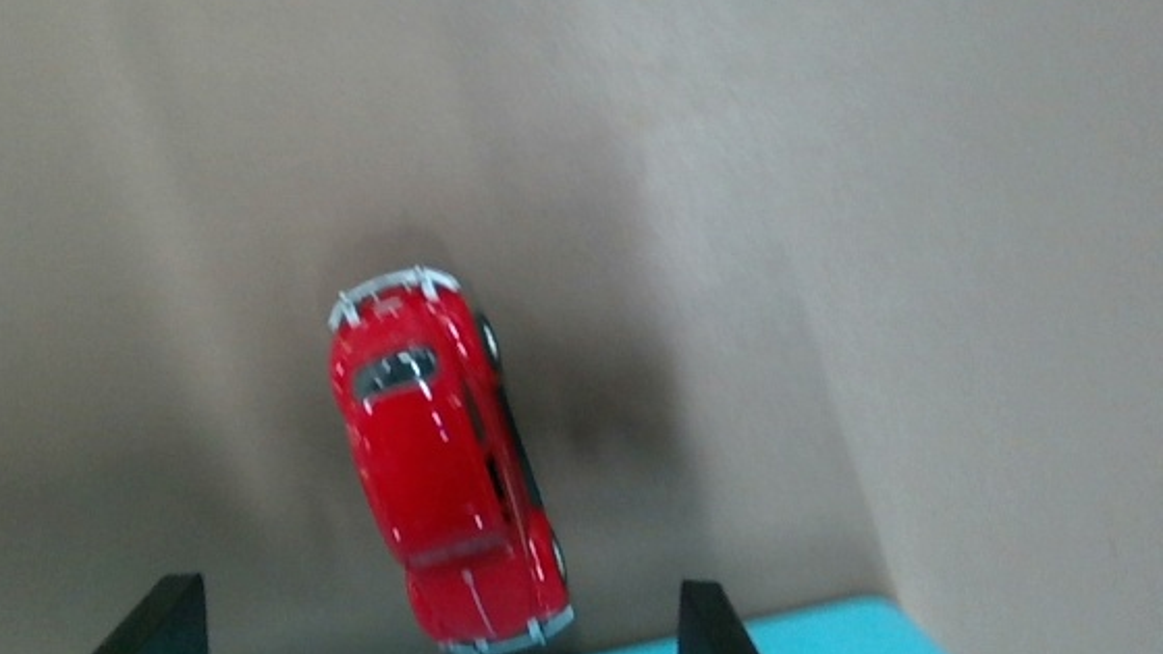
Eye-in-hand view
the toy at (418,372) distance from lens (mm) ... 216
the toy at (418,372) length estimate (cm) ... 11.5
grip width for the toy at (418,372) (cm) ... 4.6
